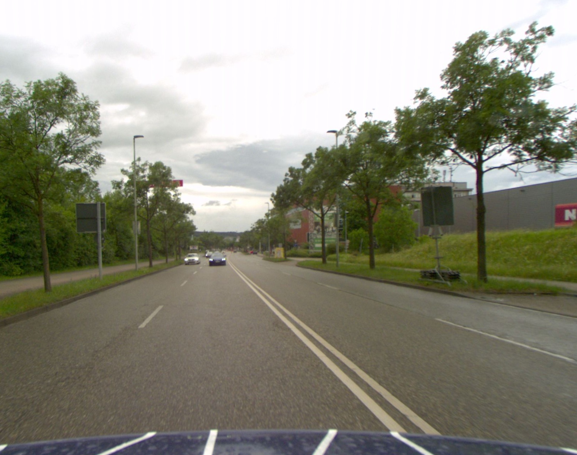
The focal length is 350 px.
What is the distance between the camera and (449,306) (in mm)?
11885

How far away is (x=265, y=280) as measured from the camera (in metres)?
19.3

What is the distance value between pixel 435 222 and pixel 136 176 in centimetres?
1979

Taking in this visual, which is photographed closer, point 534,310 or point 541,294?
point 534,310

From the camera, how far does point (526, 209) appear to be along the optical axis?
237ft

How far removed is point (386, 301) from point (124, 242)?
40668 mm

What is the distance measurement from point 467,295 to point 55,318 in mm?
13129

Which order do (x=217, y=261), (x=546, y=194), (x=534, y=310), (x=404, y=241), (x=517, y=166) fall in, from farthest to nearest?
(x=546, y=194) > (x=404, y=241) > (x=217, y=261) > (x=517, y=166) > (x=534, y=310)

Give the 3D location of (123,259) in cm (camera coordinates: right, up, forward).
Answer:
(-2250, -430, 4406)

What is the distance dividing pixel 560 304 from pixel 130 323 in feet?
40.3

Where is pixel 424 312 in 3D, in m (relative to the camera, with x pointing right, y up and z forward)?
(3.53, -2.36, 10.47)

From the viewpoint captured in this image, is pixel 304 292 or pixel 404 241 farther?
pixel 404 241

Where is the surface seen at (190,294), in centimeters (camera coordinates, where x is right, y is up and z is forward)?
(-383, -259, 1286)

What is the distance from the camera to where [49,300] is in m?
9.78

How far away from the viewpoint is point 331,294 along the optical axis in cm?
1409

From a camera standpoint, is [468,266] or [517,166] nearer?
[517,166]

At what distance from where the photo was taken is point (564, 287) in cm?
1559

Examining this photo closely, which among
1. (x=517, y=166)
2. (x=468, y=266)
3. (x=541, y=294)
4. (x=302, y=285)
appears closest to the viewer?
(x=541, y=294)

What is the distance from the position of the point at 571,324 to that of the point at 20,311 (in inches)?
532

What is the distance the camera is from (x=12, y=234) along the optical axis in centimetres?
1989

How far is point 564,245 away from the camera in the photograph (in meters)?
21.3

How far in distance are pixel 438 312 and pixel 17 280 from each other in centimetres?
2047

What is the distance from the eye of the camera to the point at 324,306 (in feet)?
35.3
